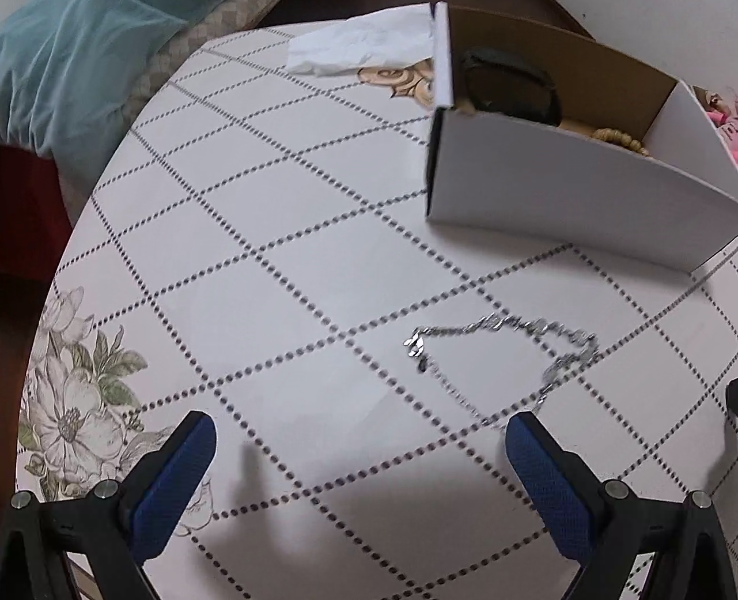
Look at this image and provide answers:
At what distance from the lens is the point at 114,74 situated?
20.0 cm

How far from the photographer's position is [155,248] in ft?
0.57

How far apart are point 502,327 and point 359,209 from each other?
0.09 m

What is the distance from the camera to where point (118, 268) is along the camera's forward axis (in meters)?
0.17

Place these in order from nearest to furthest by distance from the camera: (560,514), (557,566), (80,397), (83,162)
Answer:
(560,514)
(557,566)
(80,397)
(83,162)

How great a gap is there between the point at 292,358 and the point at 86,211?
204 mm

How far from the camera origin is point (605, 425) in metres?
0.13

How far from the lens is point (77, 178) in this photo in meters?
0.21

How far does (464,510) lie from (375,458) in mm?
43

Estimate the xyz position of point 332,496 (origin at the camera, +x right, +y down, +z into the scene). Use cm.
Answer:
(-1.4, 7.8, 12.5)

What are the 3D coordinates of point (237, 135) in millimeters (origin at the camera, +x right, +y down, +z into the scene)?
(-87, -110, 207)

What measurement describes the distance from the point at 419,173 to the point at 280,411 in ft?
0.46

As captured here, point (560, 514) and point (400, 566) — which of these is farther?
point (400, 566)

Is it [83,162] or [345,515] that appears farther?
[83,162]

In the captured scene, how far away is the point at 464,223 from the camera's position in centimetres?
16.7

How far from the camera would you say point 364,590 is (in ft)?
0.35

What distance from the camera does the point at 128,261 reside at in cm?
17.3

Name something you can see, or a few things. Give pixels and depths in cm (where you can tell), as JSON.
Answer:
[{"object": "silver chain", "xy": [505, 357]}, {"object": "counter", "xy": [298, 241], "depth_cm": 17.0}, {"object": "teal blanket", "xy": [67, 46]}]
